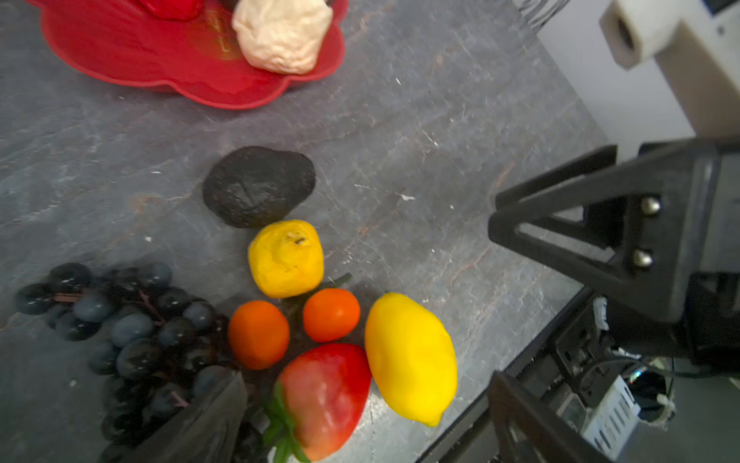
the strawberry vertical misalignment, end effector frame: 6.5 cm down
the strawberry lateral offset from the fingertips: 2.5 cm to the left
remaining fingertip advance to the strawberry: 4.0 cm
